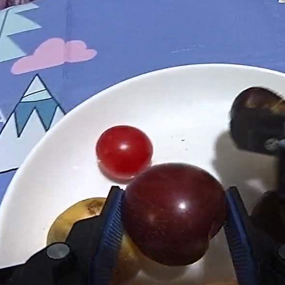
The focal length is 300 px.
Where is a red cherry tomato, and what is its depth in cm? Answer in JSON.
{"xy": [123, 152], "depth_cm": 16.3}
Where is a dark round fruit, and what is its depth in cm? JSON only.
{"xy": [258, 100], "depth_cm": 15.3}
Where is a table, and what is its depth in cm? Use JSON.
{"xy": [177, 20], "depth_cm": 32.4}
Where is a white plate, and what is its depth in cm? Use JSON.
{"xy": [62, 152], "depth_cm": 16.6}
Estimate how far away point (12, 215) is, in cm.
13.1
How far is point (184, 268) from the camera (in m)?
0.148
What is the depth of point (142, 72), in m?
0.265
